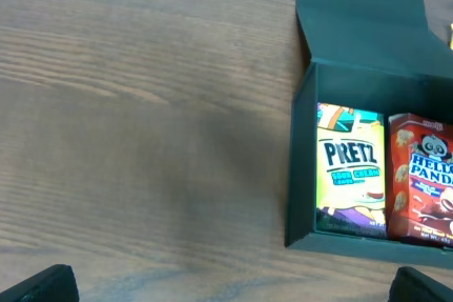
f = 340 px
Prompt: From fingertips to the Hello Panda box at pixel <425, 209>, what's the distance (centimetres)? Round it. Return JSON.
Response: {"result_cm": 30}

